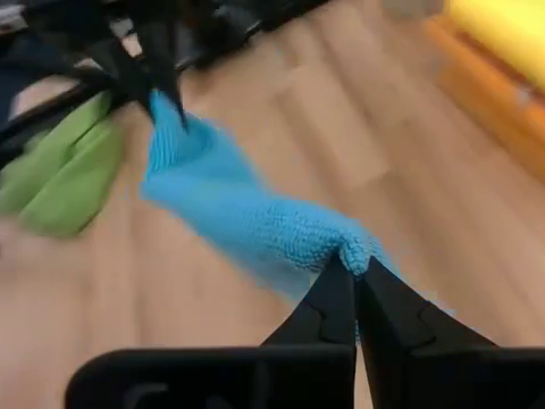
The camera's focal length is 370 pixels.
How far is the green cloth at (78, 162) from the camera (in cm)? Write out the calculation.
Physical size: about 16.0 cm
Endpoints: (21, 220), (114, 127)
Apparent size = sqrt((114 - 21)^2 + (220 - 127)^2) = 132 px
Depth = focal length * physical size / apparent size = 370 * 16.0 / 132 = 44.8 cm
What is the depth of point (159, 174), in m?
0.183
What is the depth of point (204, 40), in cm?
50.2
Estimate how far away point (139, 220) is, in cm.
40.2
